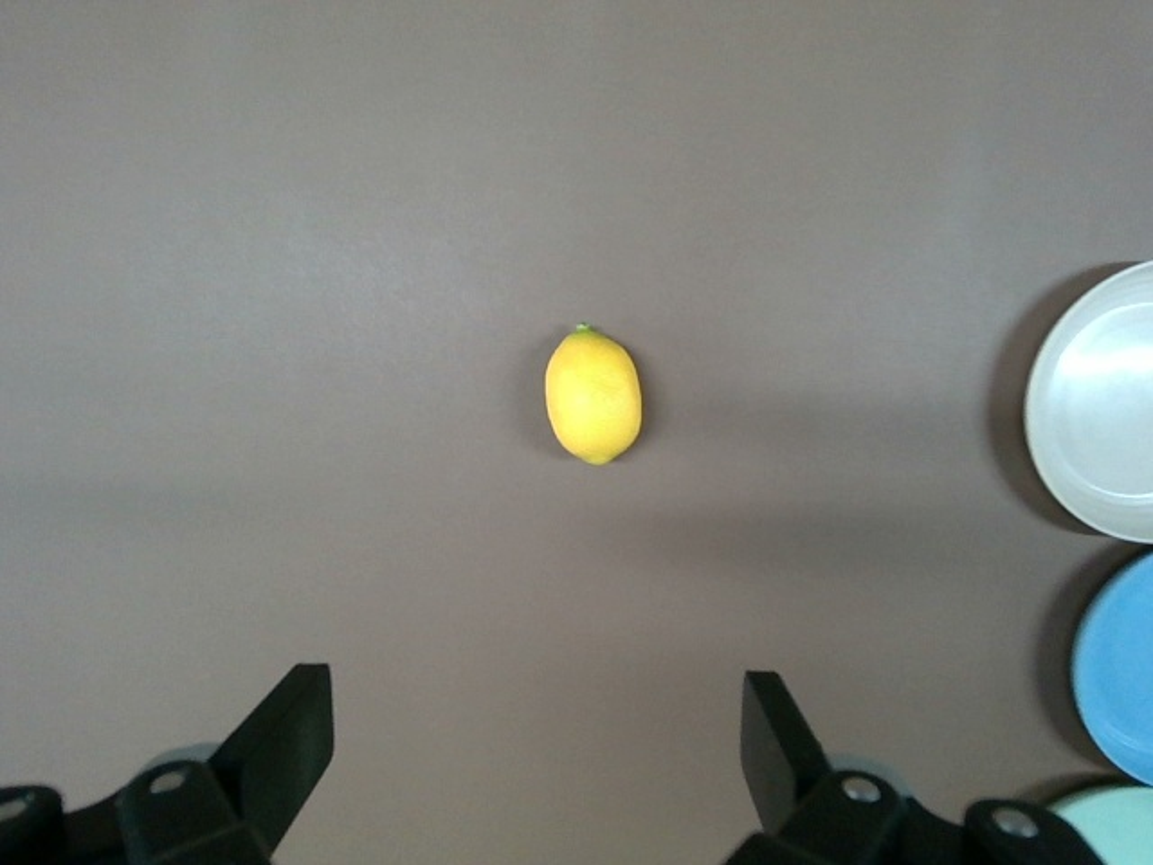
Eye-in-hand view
**How long is the lemon, measured along its longest visible side?**
The maximum extent of the lemon is roughly 0.092 meters.

**Measure the width of the lemon from the image.**
The true width of the lemon is 0.062 meters.

